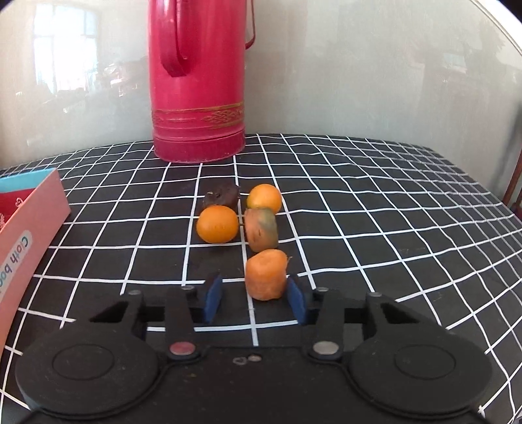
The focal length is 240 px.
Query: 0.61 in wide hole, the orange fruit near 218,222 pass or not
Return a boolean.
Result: False
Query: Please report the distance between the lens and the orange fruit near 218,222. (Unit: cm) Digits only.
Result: 18.0
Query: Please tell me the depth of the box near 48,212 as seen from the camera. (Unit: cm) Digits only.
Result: 17.2
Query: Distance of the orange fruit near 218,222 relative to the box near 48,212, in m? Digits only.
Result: 0.175
